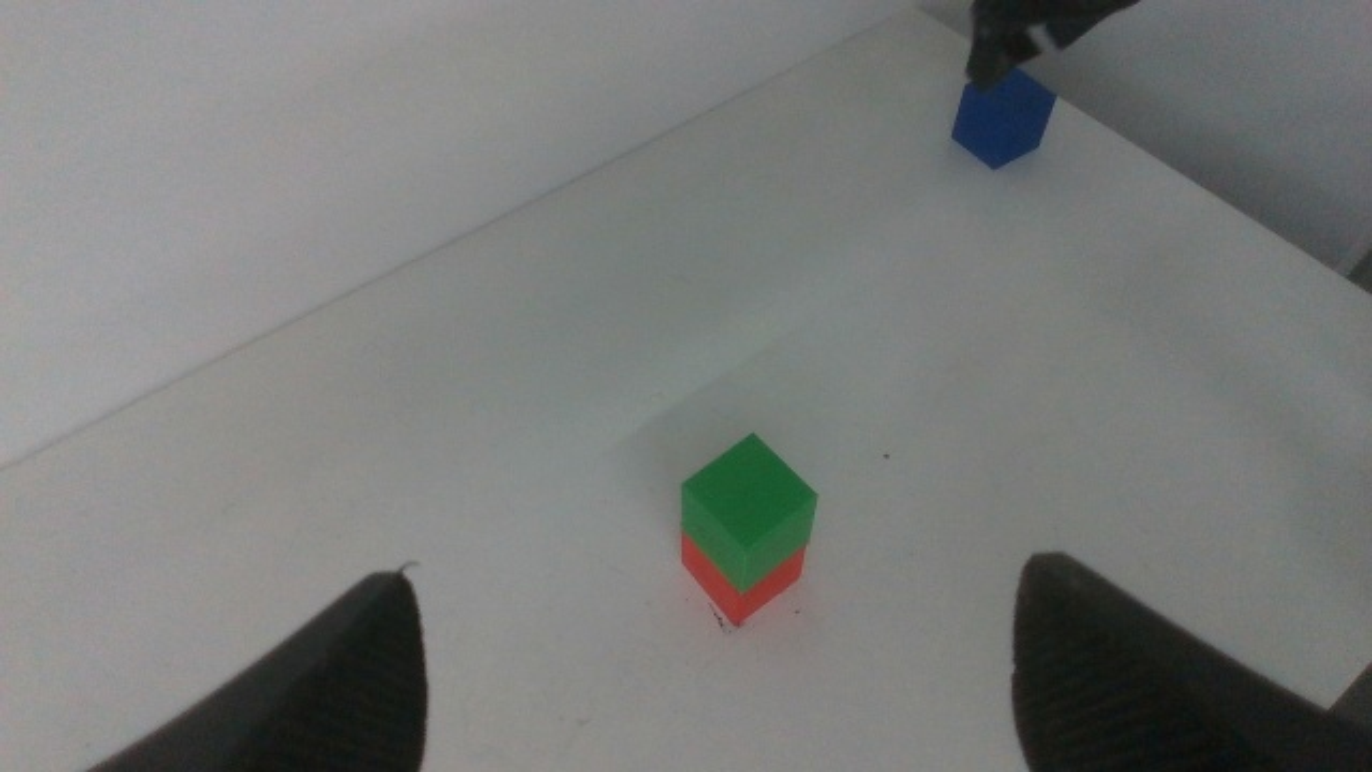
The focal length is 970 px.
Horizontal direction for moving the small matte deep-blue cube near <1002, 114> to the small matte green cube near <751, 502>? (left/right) Left
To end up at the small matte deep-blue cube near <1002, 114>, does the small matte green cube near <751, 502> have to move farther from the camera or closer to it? Farther
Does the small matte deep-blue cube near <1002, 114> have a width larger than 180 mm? No
